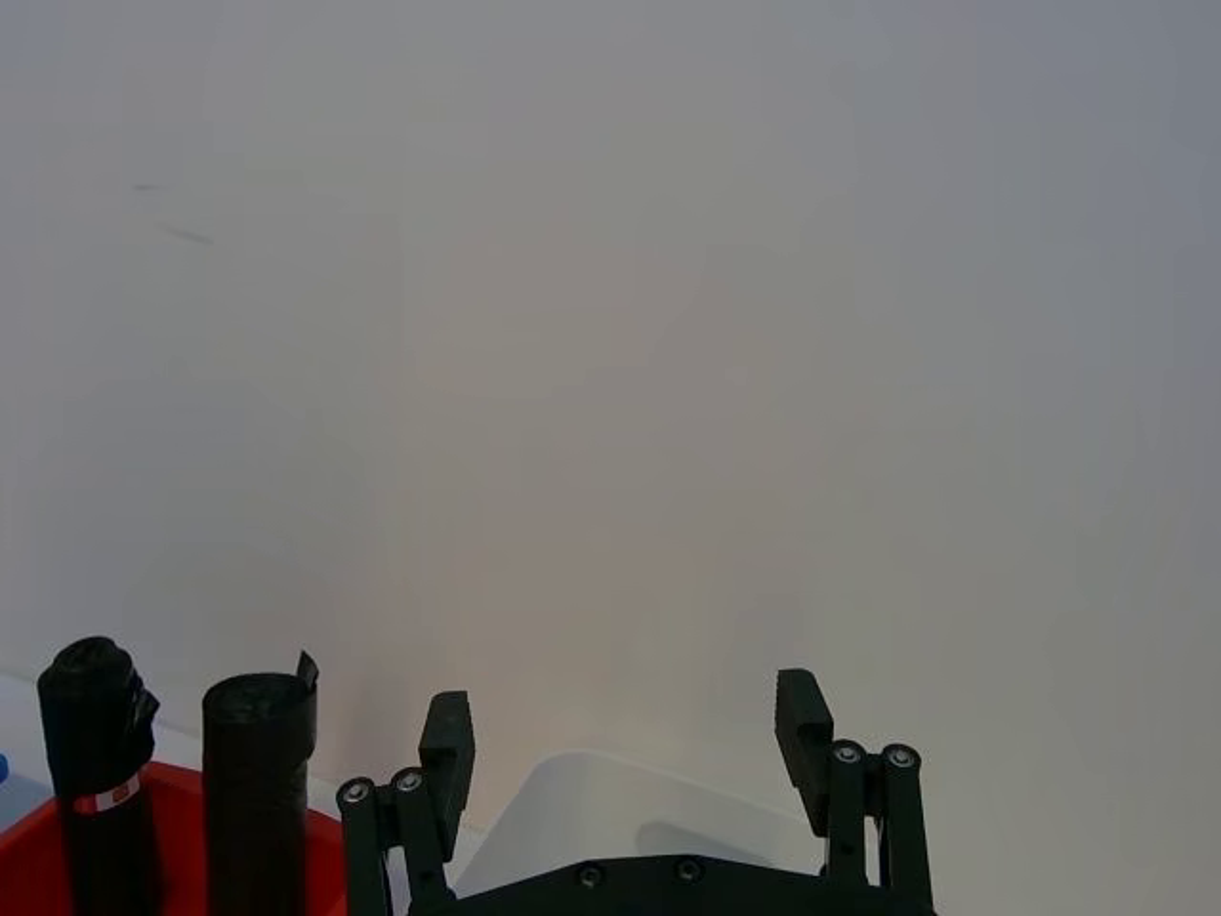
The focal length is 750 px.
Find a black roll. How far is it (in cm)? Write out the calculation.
Position in the image: (260, 716)
Endpoints: (205, 784), (306, 784)
Span in the image = 306 - 205 = 101 px
Physical span ~ 4.4 cm
Depth = focal length * physical span / span in the image = 750 * 4.4 / 101 = 32.7 cm
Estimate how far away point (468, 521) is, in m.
0.425
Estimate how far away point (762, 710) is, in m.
0.405
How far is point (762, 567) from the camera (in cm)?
38.2
